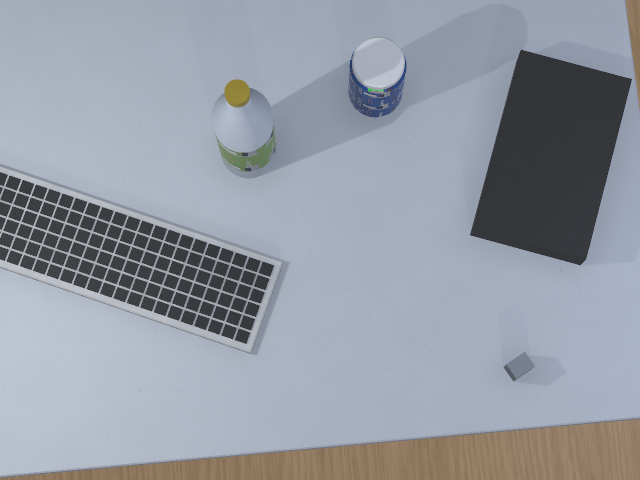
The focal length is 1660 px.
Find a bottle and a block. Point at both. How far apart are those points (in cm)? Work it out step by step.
Bottle: pixel (244, 130), depth ≈ 204.3 cm
Block: pixel (519, 366), depth ≈ 216.7 cm
Gap in the image plane ≈ 46.3 cm
Depth gap = 216.7 − 204.3 = 12.4 cm
Total distance = √(gap in the image plane² + depth gap²) = √(46.3² + 12.4²) = 47.9 cm
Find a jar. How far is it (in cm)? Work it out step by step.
Pixel: (376, 76)
Edges: (349, 77), (404, 77)
Size in pixels = 404 − 349 = 55 px
Real size ≈ 7.2 cm
Depth = focal length × real size ÷ size in pixels = 1660 × 7.2 ÷ 55 = 217.3 cm
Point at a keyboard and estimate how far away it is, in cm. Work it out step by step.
Pixel: (134, 261)
Edges: (110, 305), (142, 214)
Size in pixels = √((142 − 110)² + (305 − 214)²) = 96 px
Real size ≈ 12.9 cm
Depth = focal length × real size ÷ size in pixels = 1660 × 12.9 ÷ 96 = 223.1 cm
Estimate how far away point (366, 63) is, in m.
2.127
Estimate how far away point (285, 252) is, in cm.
223.3
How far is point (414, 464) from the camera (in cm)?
284.0
